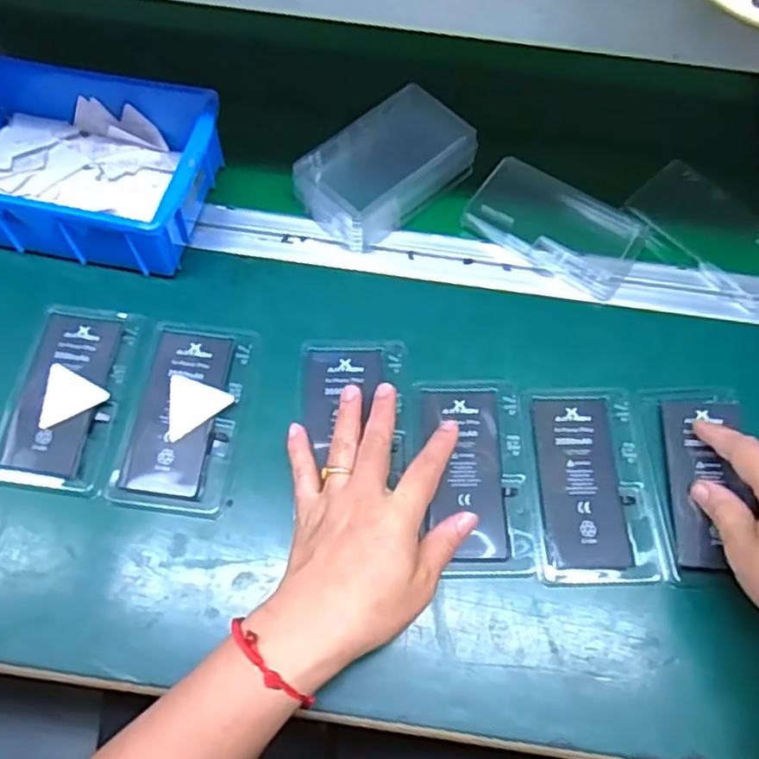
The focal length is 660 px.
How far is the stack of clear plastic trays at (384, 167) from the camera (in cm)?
51.5
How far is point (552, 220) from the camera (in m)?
0.51
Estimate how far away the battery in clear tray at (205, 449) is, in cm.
43.7
